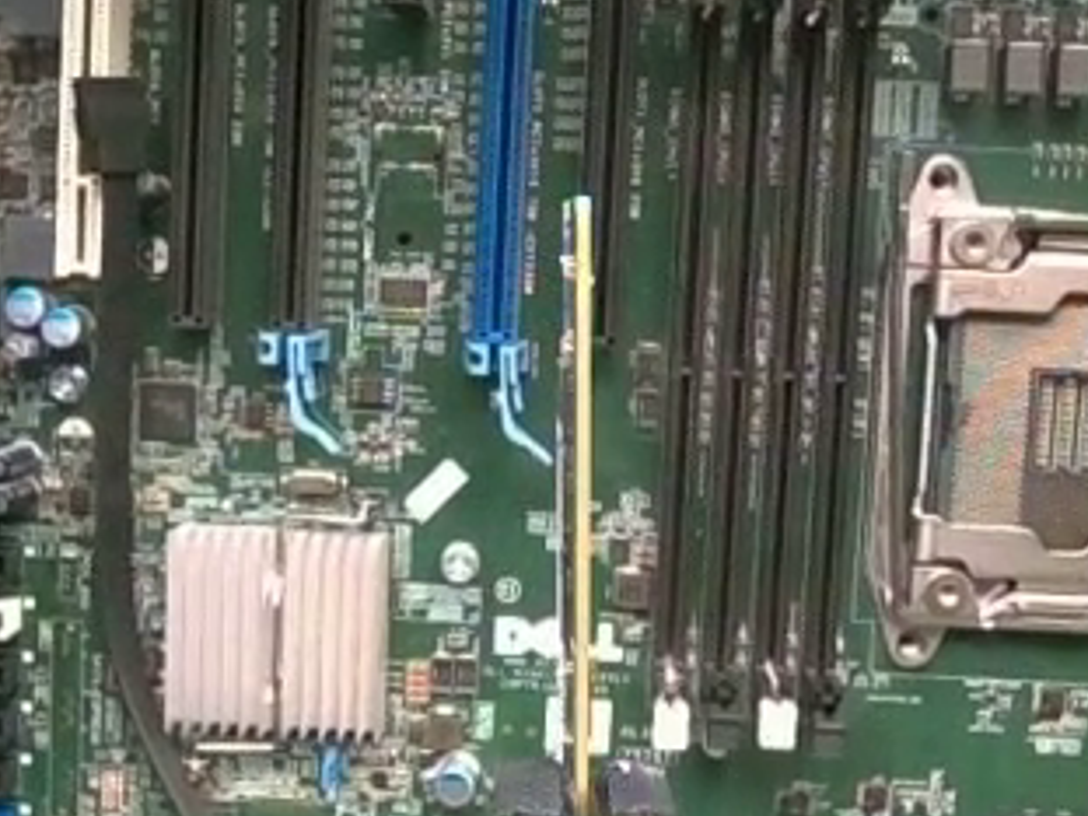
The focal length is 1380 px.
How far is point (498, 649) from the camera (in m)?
0.284
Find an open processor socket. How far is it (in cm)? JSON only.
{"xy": [1075, 411], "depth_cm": 27.5}
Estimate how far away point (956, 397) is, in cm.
27.5
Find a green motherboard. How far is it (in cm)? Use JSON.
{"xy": [418, 218], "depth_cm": 28.0}
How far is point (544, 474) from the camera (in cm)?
28.2
